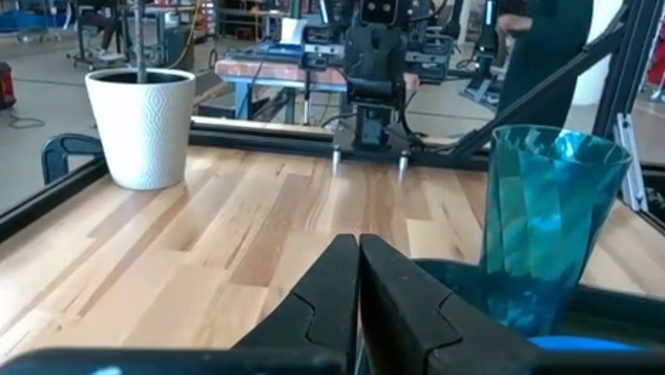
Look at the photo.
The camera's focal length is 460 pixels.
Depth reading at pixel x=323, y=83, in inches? 69.2 inches
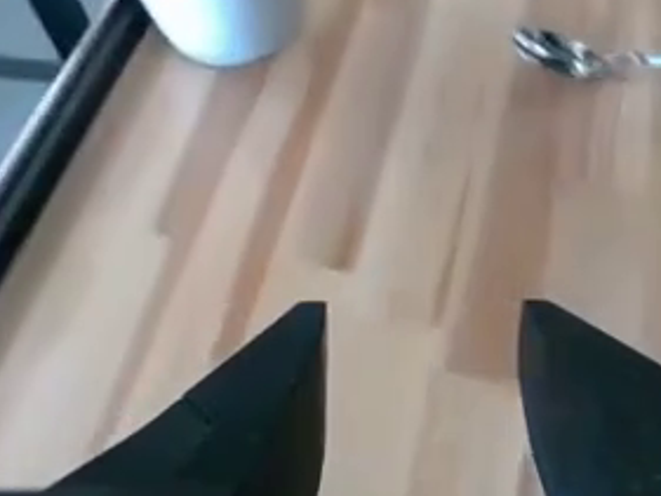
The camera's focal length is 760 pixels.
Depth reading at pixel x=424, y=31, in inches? 18.4 inches
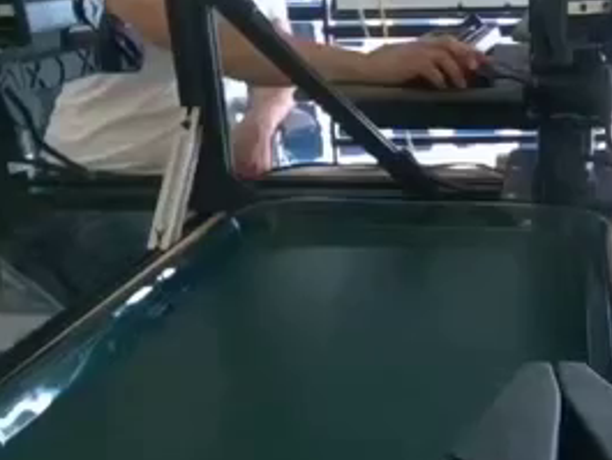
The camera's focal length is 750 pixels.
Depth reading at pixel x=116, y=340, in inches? 21.2 inches
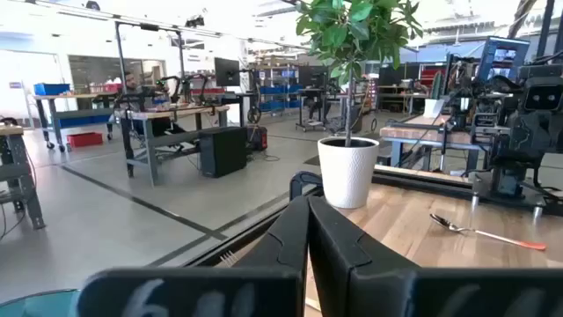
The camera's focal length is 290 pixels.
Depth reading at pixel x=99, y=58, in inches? 213.0 inches
